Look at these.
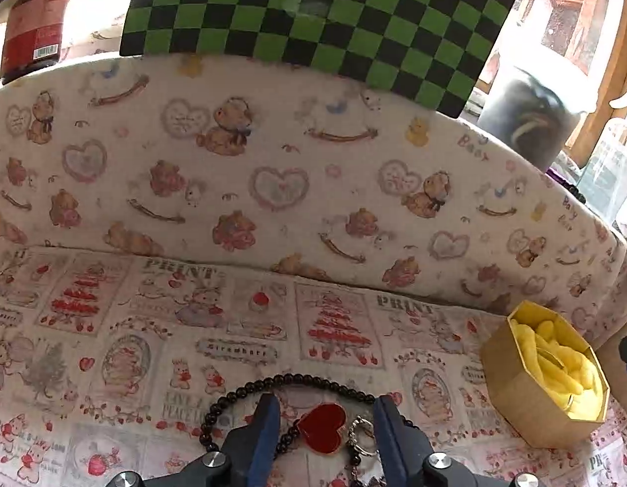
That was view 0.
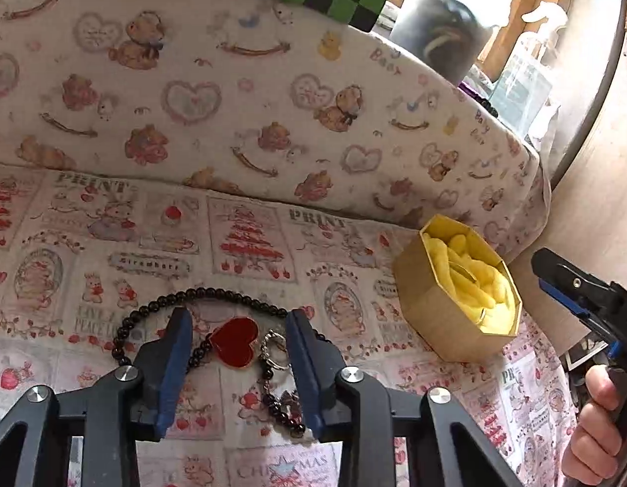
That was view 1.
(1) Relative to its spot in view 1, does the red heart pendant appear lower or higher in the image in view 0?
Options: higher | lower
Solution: lower
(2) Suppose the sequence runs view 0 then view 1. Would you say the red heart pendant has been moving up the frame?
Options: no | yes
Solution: yes
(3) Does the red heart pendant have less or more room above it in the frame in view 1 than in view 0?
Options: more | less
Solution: less
